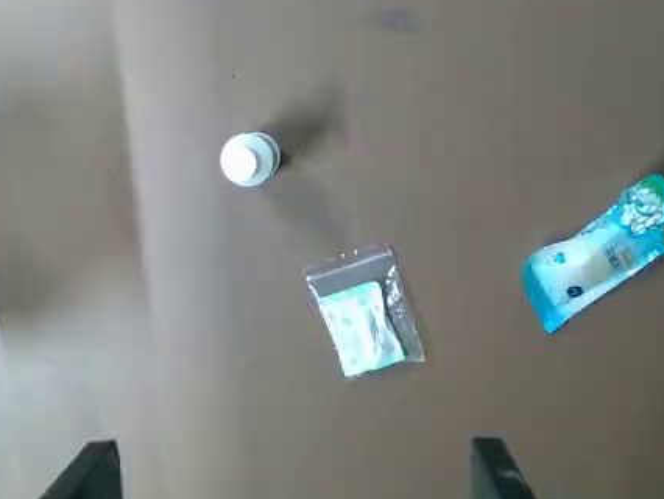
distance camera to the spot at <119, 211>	599mm.
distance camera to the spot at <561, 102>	558mm.
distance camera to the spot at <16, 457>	663mm.
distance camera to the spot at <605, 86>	553mm.
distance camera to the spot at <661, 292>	594mm.
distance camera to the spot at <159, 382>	637mm.
